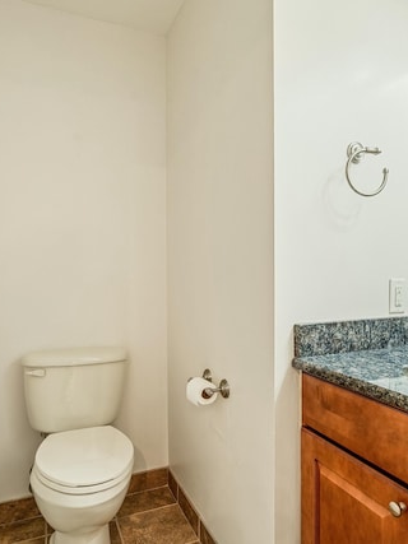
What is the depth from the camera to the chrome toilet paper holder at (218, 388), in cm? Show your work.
Opposite edges: (208, 368), (208, 398)
Physical size across the line of sight ≈ 11.8 cm
Apparent size = 398 - 368 = 30 px
Focal length ≈ 390 px
Depth = focal length · physical size / apparent size = 390 · 11.8 / 30 = 153.4 cm
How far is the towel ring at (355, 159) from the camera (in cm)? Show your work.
Opposite edges: (361, 143), (361, 197)
Physical size across the line of sight ≈ 18.5 cm
Apparent size = 197 - 143 = 54 px
Depth = focal length · physical size / apparent size = 390 · 18.5 / 54 = 133.6 cm
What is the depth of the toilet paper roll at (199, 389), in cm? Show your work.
Opposite edges: (185, 392), (218, 392)
Physical size across the line of sight ≈ 12.8 cm
Apparent size = 218 - 185 = 33 px
Depth = focal length · physical size / apparent size = 390 · 12.8 / 33 = 151.3 cm
